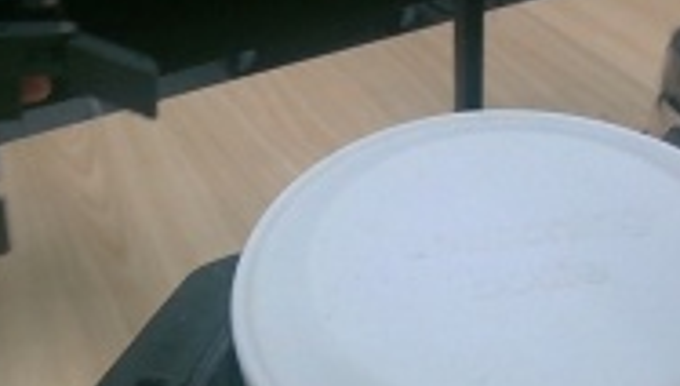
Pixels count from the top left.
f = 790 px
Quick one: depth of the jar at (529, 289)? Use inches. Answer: I'd say 2.9 inches.
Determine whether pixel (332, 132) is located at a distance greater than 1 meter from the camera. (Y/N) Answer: N
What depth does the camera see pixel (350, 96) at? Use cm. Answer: Somewhere near 58.9 centimeters.
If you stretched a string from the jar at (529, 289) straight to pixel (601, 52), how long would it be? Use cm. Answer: The distance is about 58.5 centimeters.
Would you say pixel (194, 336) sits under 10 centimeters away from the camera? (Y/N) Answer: Y
